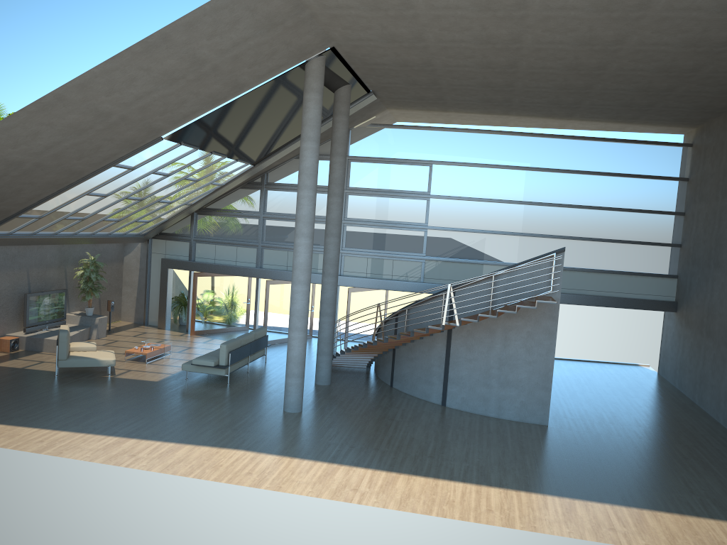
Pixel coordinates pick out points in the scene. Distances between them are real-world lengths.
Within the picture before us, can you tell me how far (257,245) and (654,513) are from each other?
13246 millimetres

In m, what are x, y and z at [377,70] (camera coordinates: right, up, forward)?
(0.30, 4.35, 13.55)

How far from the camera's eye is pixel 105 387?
1327cm

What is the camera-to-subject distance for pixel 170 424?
1125 centimetres

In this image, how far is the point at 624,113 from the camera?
16094 millimetres

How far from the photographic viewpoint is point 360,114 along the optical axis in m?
17.2

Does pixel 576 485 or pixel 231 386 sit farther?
pixel 231 386

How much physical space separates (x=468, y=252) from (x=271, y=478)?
10.5 metres

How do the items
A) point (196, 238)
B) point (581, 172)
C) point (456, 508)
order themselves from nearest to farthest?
point (456, 508)
point (581, 172)
point (196, 238)

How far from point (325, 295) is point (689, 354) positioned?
9.63 metres

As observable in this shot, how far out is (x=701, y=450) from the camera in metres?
11.9

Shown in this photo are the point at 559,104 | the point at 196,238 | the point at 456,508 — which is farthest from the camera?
the point at 196,238

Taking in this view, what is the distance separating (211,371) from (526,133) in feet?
35.0

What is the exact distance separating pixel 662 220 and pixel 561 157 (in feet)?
11.0

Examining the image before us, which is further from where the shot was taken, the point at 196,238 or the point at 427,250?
the point at 196,238

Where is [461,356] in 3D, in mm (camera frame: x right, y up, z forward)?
(2090, -1788, 13384)

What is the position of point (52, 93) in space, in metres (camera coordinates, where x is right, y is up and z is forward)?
(-4.52, 2.61, 9.16)

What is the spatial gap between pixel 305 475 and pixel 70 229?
10.2 metres

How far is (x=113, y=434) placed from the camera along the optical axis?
10.5m

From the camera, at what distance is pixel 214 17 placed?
355 inches

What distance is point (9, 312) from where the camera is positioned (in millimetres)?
16170

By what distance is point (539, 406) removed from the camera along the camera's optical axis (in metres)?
12.8

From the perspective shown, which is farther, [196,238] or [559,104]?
[196,238]
